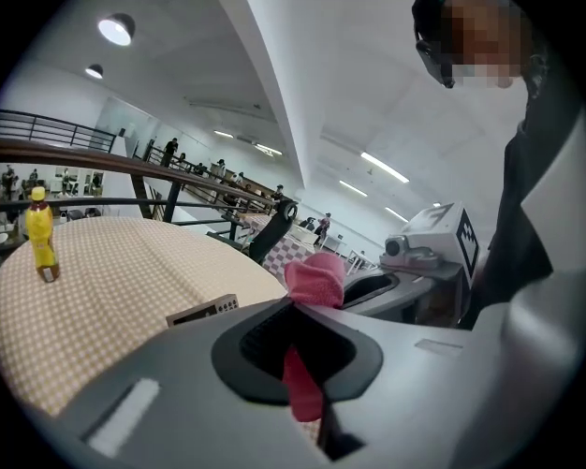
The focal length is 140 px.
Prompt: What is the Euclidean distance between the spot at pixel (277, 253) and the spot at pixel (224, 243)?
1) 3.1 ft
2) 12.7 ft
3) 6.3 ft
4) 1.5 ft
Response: 1

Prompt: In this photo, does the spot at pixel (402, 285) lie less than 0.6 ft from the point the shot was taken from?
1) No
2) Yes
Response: 2

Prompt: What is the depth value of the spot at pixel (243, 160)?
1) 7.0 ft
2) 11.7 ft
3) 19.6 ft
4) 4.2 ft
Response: 3

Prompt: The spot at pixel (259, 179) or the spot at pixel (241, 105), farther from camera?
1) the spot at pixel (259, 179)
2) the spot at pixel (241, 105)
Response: 1

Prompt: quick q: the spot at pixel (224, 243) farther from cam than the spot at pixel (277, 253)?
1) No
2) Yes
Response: 1

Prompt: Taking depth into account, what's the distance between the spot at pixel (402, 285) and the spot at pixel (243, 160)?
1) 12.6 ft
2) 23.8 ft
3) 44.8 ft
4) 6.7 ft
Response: 2

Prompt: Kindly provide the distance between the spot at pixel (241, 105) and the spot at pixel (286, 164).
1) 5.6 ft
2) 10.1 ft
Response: 2

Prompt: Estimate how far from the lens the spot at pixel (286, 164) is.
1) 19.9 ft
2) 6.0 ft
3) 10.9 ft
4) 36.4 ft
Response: 1

